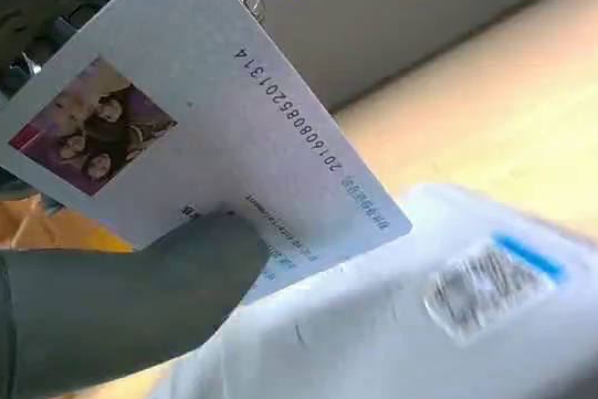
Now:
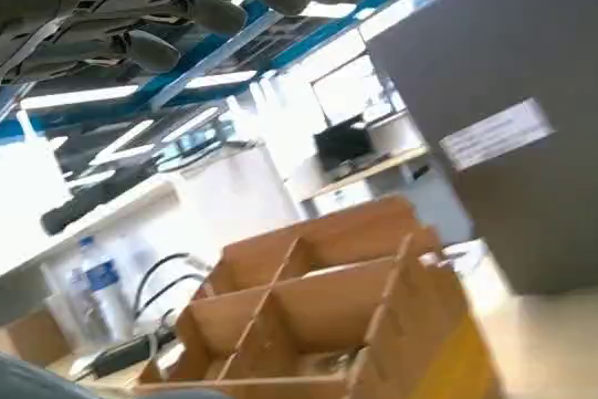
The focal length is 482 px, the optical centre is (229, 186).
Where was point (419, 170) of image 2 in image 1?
hidden
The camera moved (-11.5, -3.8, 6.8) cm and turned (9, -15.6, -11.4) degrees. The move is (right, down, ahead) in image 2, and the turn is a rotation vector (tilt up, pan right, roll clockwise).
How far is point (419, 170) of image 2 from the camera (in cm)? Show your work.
Same point in image 1: hidden, so can't triangulate
Estimated depth ≈ 264.6 cm
